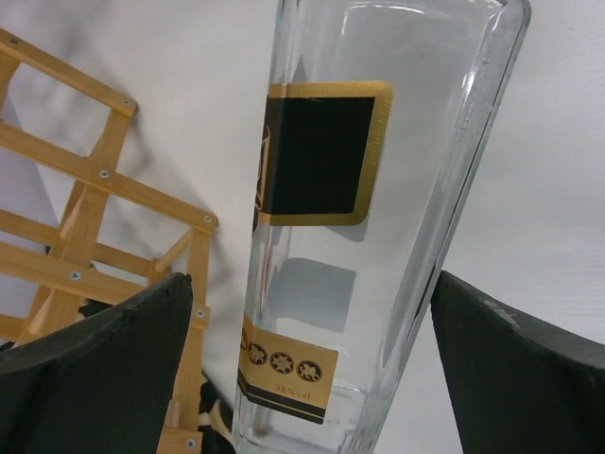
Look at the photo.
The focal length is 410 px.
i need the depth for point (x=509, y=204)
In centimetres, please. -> About 27.9cm from the camera.
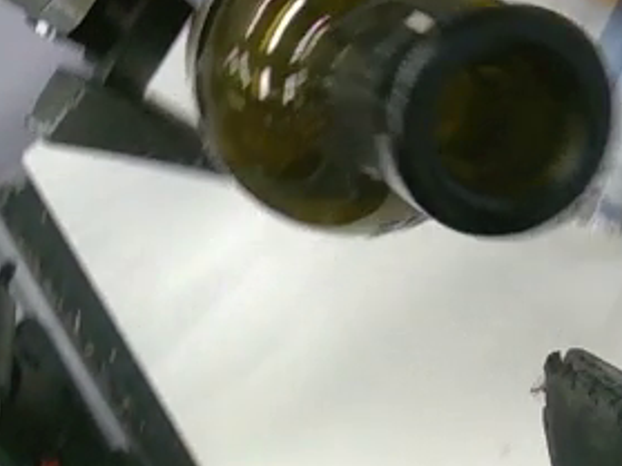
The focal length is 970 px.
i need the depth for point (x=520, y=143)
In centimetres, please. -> About 12.8cm from the camera.
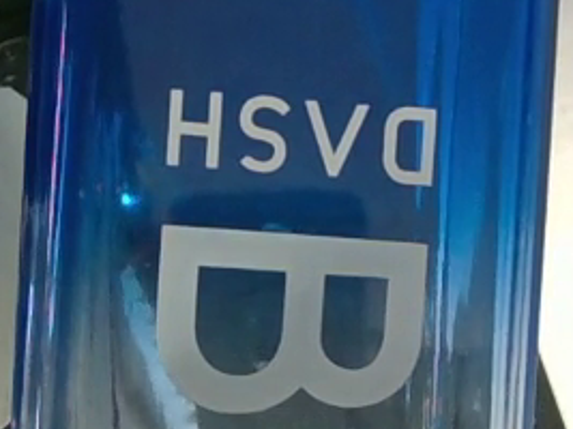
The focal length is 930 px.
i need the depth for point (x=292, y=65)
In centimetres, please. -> About 10.4cm from the camera.
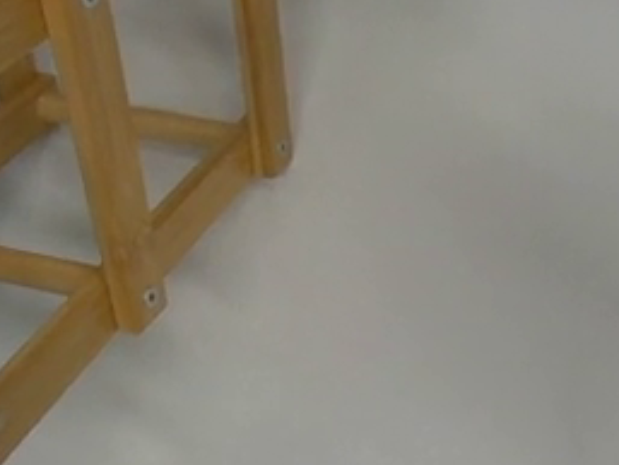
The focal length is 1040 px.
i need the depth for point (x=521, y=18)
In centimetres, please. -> About 43.6cm from the camera.
